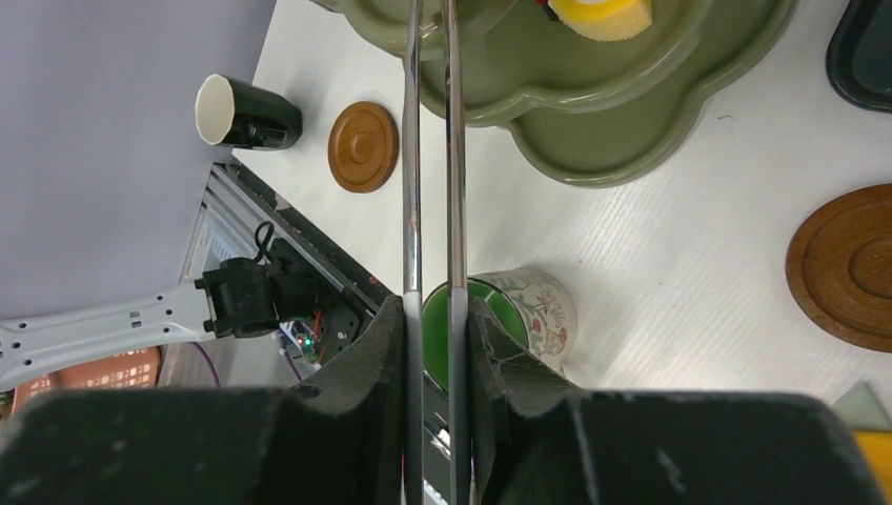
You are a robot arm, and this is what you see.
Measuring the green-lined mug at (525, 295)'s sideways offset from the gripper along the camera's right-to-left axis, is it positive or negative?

negative

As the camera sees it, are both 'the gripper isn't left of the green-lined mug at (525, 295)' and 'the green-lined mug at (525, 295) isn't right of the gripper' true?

no

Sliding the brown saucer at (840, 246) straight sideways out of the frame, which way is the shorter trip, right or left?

right

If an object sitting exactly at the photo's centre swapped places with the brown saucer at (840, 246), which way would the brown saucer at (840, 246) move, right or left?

left

